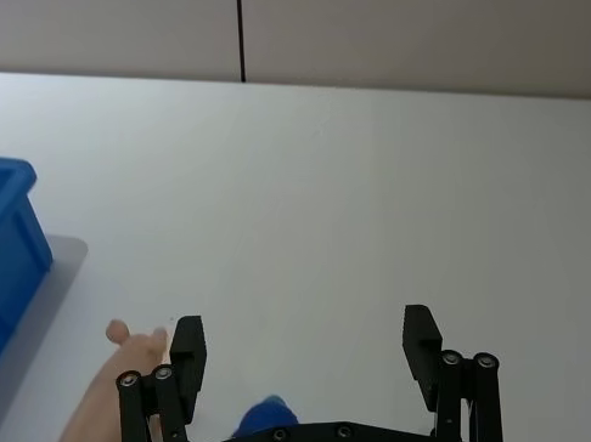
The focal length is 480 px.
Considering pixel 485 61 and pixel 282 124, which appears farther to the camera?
pixel 485 61

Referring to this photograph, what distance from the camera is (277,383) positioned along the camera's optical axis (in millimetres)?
258

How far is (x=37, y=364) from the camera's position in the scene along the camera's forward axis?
0.260 m

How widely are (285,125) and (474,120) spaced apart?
179mm

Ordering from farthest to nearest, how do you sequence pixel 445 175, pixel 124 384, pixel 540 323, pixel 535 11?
1. pixel 535 11
2. pixel 445 175
3. pixel 540 323
4. pixel 124 384

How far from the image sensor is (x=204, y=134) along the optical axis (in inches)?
16.76

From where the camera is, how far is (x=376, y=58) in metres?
0.476

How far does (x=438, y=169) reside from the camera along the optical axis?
1.305ft

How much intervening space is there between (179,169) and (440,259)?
0.215 metres

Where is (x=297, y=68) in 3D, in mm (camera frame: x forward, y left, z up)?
(488, -2, 158)

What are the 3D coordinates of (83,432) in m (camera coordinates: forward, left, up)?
(0.184, 0.082, -0.081)

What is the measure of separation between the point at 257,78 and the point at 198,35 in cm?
7.2

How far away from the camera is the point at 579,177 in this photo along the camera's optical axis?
15.51 inches

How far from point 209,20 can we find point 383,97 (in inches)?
7.34

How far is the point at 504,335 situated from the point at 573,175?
0.187 m

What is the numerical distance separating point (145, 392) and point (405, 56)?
1.383ft

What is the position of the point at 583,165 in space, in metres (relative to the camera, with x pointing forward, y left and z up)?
(0.405, -0.244, 0.047)

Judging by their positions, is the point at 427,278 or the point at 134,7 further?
the point at 134,7

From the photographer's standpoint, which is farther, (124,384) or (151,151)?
(151,151)

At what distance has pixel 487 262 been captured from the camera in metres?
0.325

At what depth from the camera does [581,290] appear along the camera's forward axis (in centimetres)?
30.9

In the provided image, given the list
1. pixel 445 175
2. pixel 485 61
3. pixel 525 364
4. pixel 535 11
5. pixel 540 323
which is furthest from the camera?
pixel 485 61

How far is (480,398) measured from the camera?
0.142m
